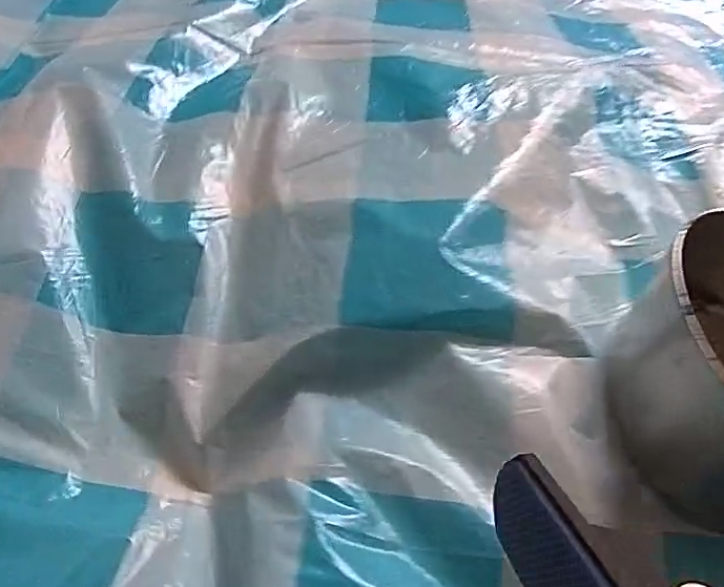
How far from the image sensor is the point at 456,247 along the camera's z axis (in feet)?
0.708

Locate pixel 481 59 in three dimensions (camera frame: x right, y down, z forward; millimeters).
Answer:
(65, -117, 313)

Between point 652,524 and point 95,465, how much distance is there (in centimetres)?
17.1

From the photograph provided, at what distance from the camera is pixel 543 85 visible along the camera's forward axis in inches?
11.49

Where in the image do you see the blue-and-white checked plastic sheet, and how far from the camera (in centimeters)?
(192,185), 24.1 centimeters

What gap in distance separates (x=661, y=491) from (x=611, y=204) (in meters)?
0.122

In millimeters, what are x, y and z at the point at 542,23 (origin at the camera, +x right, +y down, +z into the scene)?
(118, -162, 366)

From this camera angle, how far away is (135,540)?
0.162 meters

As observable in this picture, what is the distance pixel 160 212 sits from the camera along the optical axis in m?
0.230

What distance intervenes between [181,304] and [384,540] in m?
0.104

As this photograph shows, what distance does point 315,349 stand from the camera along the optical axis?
0.192 m

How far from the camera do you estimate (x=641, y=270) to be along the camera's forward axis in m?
0.237

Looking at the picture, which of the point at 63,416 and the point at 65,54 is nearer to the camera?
the point at 63,416

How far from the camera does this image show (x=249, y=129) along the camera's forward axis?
26.2cm

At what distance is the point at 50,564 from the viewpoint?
0.490 feet

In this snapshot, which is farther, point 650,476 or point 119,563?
point 650,476

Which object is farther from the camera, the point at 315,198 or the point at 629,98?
the point at 629,98

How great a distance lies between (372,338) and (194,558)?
0.081 metres
